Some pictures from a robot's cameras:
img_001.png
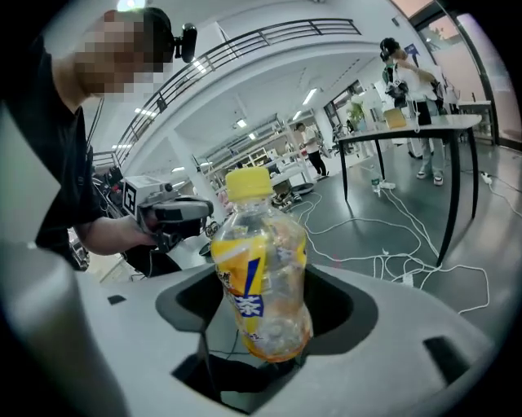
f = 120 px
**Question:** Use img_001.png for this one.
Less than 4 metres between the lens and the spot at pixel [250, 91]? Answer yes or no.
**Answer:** yes

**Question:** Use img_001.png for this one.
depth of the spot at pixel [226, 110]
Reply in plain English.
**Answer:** Roughly 2.7 metres from the viewpoint.

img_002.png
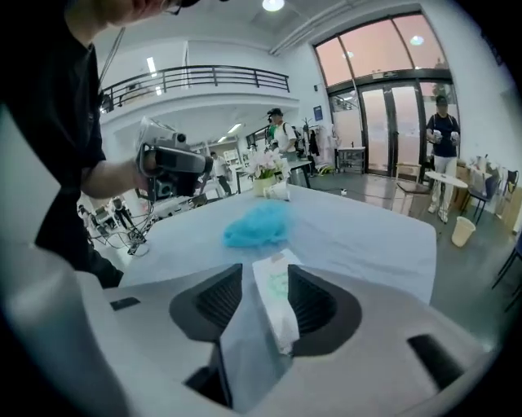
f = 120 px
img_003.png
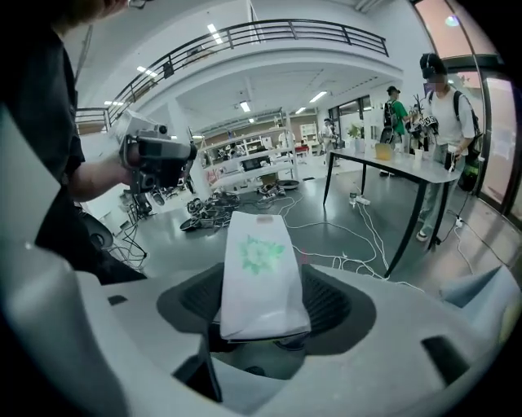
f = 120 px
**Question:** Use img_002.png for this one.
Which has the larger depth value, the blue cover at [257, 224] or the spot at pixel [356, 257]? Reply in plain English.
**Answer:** That's the blue cover at [257, 224].

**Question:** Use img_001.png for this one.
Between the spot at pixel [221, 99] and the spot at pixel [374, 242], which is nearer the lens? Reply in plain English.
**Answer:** The closer one is the spot at pixel [374, 242].

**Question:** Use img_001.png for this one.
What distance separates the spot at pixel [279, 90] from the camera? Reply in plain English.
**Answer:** It's about 2.7 metres away.

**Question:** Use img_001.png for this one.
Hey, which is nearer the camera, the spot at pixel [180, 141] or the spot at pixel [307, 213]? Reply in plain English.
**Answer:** That would be the spot at pixel [307, 213].

